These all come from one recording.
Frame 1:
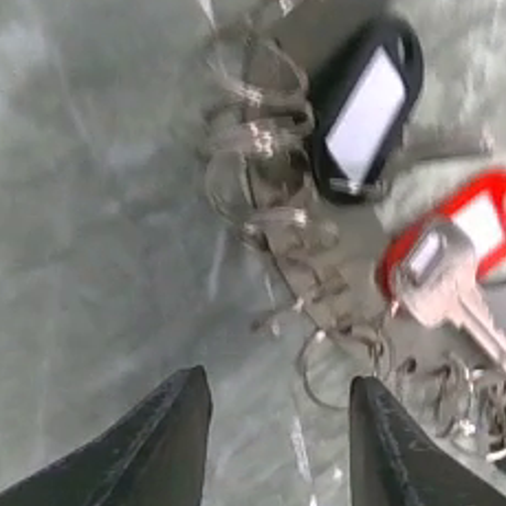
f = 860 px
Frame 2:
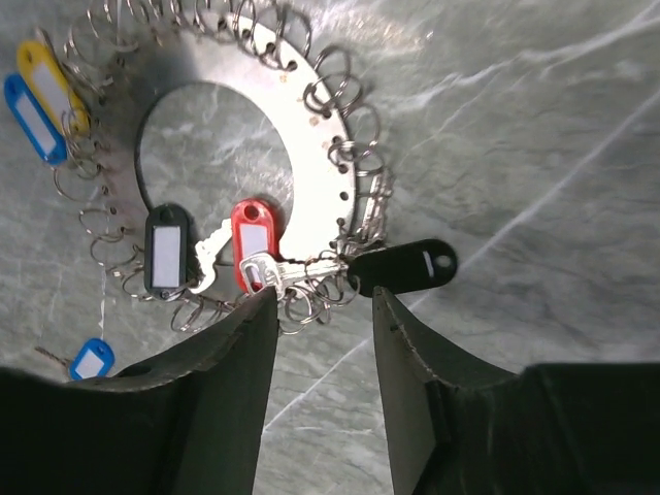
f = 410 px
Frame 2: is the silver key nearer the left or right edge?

left

